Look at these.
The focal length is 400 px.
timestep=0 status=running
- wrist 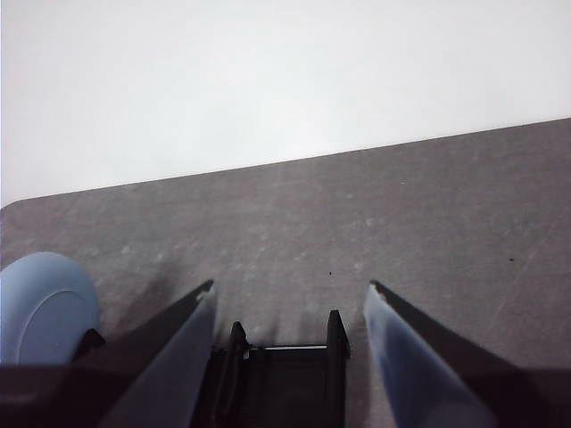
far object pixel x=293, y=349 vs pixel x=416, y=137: Pixel x=416, y=137.
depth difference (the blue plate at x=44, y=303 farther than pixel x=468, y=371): 32.2 cm.
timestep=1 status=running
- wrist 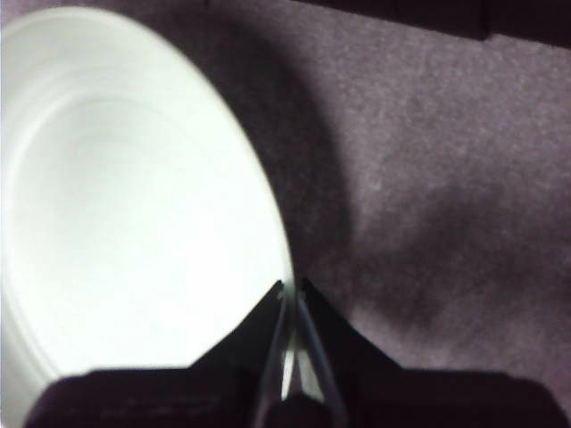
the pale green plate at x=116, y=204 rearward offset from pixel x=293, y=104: 2.8 cm.
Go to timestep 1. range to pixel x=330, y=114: 13.9 cm.
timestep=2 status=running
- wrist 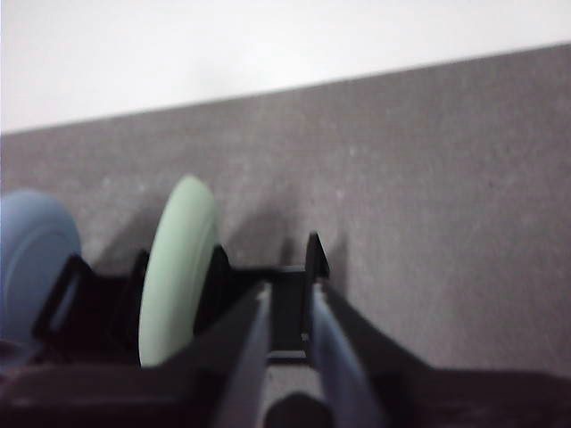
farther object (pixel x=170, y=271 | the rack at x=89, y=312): The rack at x=89, y=312.
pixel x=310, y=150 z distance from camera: 61.8 cm.
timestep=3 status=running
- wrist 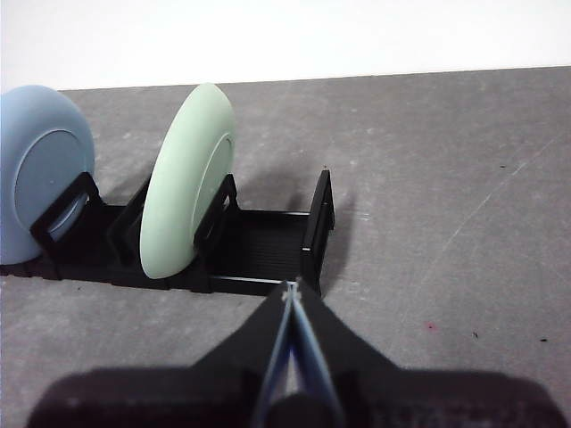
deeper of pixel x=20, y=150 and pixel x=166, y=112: Pixel x=166, y=112.
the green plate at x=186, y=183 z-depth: 32.0 cm.
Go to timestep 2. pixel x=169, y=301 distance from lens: 31.2 cm.
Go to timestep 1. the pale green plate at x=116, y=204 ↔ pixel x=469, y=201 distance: 14.0 cm.
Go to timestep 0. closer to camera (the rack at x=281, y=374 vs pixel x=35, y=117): The rack at x=281, y=374.
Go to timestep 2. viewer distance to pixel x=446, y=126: 57.9 cm.
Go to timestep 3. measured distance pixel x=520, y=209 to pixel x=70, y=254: 51.8 cm.
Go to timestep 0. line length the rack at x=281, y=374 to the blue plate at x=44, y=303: 25.7 cm.
